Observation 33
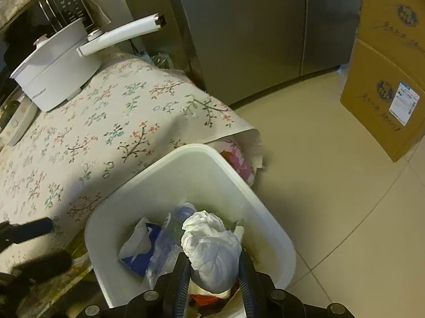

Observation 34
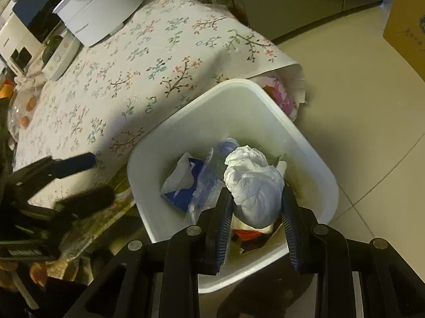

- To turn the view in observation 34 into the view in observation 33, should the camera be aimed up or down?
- up
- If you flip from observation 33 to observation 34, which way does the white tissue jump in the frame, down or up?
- up
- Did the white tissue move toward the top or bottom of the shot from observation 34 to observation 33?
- bottom
